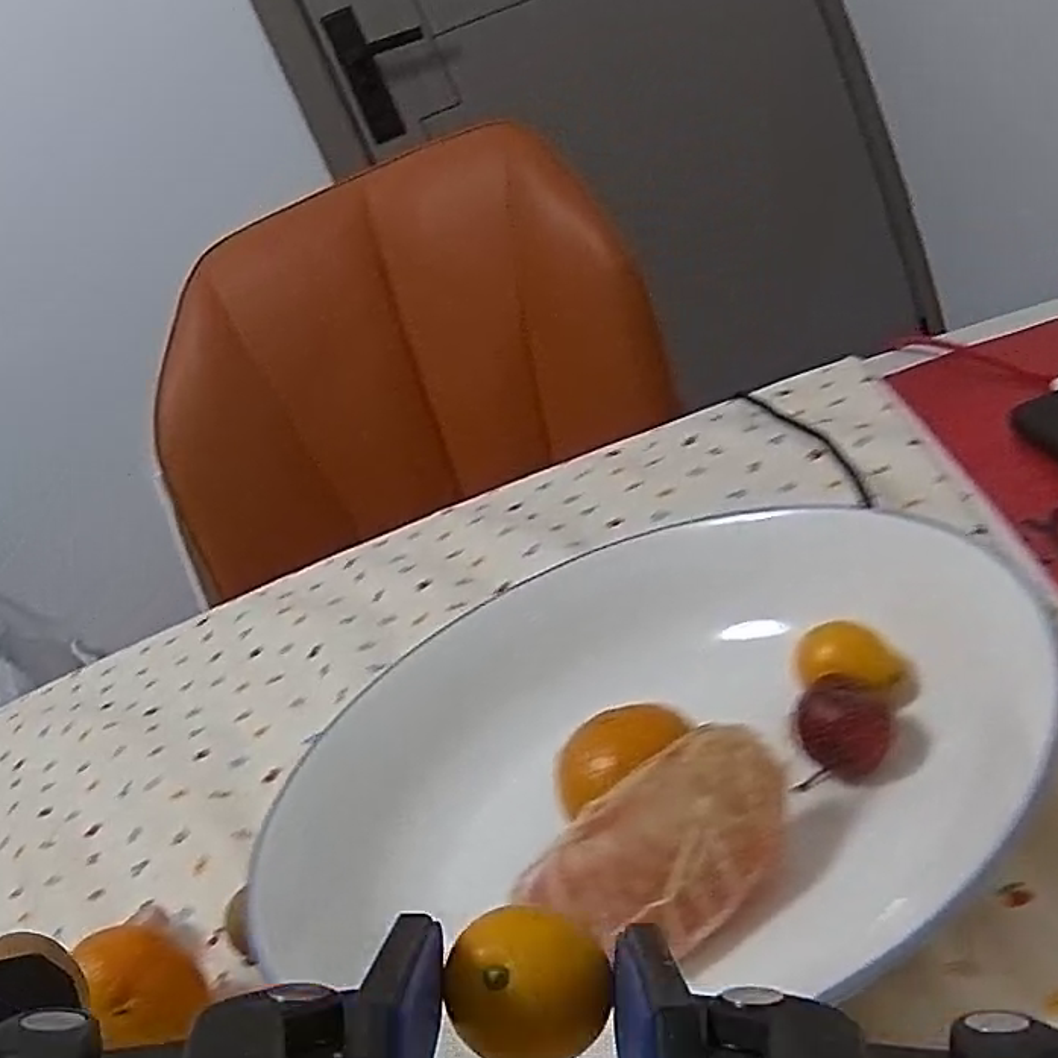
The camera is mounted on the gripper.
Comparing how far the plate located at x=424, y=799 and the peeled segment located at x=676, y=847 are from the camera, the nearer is the peeled segment.
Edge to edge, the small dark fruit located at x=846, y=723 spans 26 mm.
